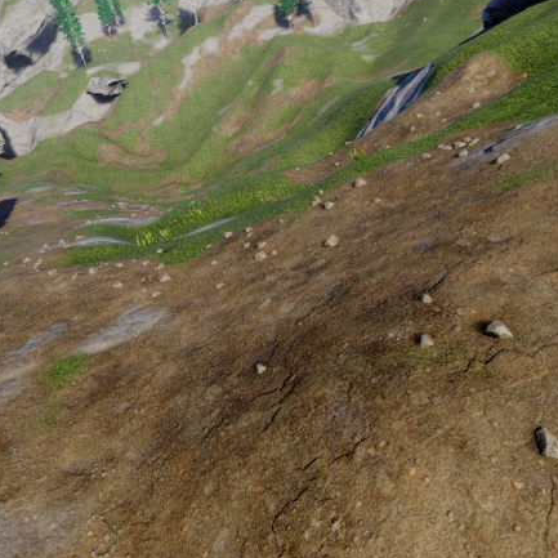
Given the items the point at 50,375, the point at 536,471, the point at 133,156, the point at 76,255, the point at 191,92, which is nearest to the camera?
the point at 536,471

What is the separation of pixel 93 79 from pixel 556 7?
67729 millimetres

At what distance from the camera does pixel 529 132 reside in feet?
31.2

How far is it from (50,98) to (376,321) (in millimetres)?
87842

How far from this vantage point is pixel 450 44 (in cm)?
4807

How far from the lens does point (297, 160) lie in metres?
41.0

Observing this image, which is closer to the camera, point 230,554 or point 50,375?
point 230,554

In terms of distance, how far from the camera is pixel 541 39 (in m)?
18.8

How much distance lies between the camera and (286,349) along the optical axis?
6.09 meters

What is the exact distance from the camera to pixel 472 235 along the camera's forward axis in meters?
6.61

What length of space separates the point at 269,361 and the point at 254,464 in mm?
1711

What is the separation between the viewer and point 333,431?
169 inches

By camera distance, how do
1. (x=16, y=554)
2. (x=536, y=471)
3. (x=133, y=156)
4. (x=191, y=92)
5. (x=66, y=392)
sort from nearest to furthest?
(x=536, y=471), (x=16, y=554), (x=66, y=392), (x=133, y=156), (x=191, y=92)

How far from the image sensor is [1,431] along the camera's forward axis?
23.3 ft

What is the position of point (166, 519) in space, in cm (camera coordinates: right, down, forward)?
(-137, 295, 487)

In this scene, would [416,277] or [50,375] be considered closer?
[416,277]

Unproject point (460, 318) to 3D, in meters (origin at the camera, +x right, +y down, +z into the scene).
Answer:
(2.08, 0.47, 4.81)

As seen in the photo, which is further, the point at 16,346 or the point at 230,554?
the point at 16,346

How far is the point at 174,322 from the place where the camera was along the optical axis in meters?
8.98

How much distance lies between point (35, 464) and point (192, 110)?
225ft

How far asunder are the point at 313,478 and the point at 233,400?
1957 mm

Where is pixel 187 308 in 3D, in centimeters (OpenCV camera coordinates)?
(-212, 70, 936)

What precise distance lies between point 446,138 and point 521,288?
8300 millimetres
